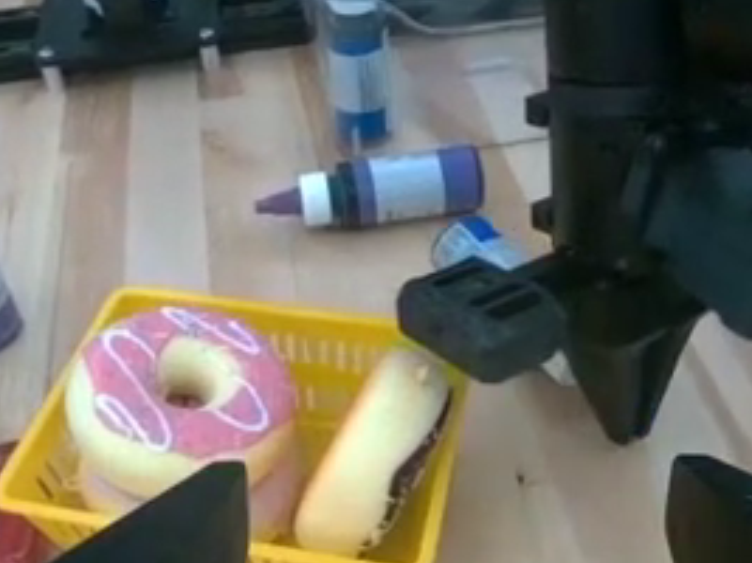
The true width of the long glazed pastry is 3.2 cm.
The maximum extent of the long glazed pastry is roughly 7.5 cm.
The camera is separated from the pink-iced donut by 35.0 cm.
